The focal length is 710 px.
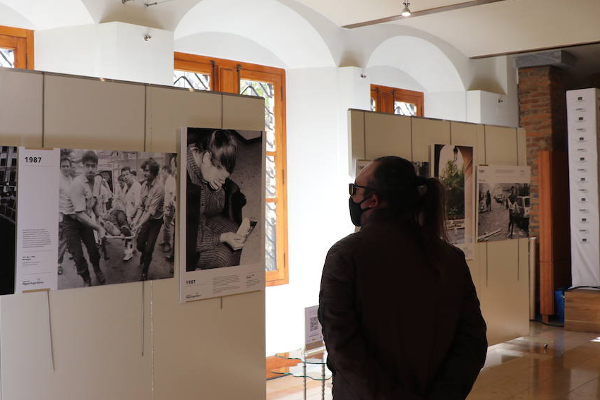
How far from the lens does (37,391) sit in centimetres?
404

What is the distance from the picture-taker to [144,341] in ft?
14.9

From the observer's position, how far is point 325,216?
27.8ft

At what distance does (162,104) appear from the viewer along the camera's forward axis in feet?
15.1

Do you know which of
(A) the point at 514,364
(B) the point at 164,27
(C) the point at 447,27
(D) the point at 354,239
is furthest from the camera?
(C) the point at 447,27

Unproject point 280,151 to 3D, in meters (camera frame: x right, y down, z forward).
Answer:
(-0.24, -0.61, 8.81)

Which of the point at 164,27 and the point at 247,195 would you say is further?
the point at 164,27

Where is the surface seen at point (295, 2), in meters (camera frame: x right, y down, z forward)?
(-0.05, -2.20, 7.86)

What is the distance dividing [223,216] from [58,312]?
51.0 inches

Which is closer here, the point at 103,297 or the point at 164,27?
the point at 103,297

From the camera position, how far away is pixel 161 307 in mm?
4598

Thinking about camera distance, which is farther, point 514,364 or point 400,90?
point 400,90

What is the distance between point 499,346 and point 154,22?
18.6ft

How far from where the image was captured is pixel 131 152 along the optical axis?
14.4ft

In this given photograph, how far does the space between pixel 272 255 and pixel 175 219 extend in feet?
13.5

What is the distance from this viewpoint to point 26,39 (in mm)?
6414

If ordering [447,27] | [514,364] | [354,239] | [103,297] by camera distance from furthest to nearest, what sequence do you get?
[447,27] > [514,364] > [103,297] > [354,239]

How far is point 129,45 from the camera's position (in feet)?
20.2

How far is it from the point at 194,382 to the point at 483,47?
733 cm

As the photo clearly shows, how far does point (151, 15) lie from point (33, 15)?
104 cm

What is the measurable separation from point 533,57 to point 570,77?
166 cm

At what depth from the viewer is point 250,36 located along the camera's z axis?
831 centimetres

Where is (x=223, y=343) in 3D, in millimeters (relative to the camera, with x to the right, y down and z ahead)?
(-531, 988, 4963)
